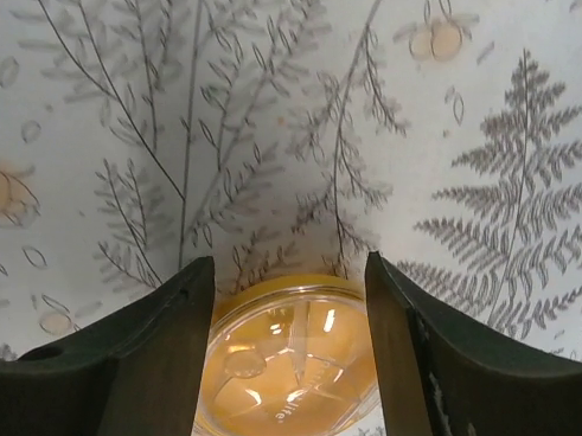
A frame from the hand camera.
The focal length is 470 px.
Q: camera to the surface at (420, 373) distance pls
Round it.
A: Seen from the camera, the surface at (420, 373) lies at a depth of 0.08 m.
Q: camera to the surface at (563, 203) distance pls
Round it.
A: Seen from the camera, the surface at (563, 203) lies at a depth of 0.17 m.
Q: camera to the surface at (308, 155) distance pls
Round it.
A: Seen from the camera, the surface at (308, 155) lies at a depth of 0.14 m.
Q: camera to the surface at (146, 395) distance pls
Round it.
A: Seen from the camera, the surface at (146, 395) lies at a depth of 0.08 m.
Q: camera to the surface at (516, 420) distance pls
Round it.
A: Seen from the camera, the surface at (516, 420) lies at a depth of 0.05 m.
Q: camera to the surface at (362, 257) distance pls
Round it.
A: Seen from the camera, the surface at (362, 257) lies at a depth of 0.16 m.
